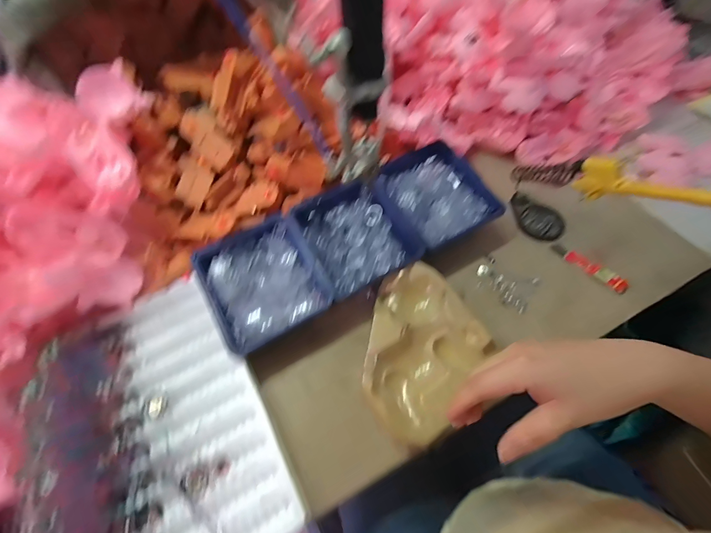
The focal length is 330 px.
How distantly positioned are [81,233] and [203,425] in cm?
31.0

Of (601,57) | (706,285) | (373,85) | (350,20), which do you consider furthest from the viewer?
(706,285)

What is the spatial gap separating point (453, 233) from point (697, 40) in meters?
0.793

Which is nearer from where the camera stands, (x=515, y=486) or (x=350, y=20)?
(x=350, y=20)

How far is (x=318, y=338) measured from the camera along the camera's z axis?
19.55 inches

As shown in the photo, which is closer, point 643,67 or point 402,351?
point 402,351

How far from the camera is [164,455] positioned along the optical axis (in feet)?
1.206

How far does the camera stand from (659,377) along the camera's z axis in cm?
23.6

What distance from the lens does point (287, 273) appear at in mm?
466

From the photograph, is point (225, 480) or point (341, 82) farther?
point (225, 480)

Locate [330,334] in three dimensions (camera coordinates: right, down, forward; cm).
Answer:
(-3.7, 10.2, 49.7)

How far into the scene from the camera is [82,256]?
442mm

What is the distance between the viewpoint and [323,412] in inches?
16.24

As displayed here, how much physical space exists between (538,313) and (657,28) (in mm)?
626

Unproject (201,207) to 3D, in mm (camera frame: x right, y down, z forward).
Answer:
(-235, -90, 504)

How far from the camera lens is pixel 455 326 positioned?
0.411 meters

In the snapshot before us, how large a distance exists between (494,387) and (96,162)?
0.517 meters

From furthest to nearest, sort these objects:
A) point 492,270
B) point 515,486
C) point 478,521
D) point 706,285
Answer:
point 706,285, point 492,270, point 515,486, point 478,521

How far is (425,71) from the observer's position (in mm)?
615

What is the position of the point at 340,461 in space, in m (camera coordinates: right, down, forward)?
(-0.017, 0.231, 0.391)

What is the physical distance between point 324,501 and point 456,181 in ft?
1.513

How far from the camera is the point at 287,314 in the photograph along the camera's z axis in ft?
1.452

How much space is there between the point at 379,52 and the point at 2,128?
46.4cm
